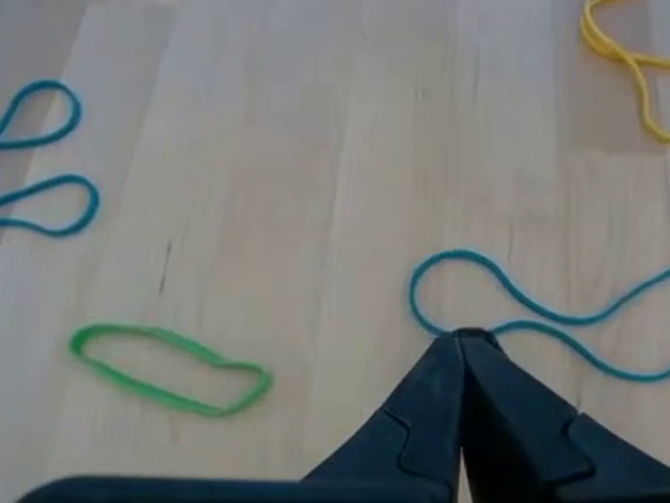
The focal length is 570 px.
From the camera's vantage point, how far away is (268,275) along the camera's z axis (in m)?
0.232

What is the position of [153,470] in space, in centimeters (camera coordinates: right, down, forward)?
(-6.4, 7.8, 20.6)

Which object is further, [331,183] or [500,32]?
[500,32]

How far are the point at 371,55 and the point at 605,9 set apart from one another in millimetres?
117

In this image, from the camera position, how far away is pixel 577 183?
9.15 inches

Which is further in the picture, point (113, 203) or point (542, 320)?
point (113, 203)

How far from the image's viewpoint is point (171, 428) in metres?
0.211

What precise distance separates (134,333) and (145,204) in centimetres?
5.7

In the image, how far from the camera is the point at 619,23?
0.265 m

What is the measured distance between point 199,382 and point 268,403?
28 millimetres

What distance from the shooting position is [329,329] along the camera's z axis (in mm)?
220

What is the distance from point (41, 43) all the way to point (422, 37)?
188 mm

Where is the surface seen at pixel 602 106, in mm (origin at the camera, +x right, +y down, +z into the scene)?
(120, -65, 247)

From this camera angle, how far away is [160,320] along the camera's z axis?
0.752 ft

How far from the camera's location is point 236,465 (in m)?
0.203

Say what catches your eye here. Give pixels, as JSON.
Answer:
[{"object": "blue rubber band", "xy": [579, 320]}]

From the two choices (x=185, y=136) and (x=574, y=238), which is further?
(x=185, y=136)

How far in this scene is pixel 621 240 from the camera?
0.220 meters
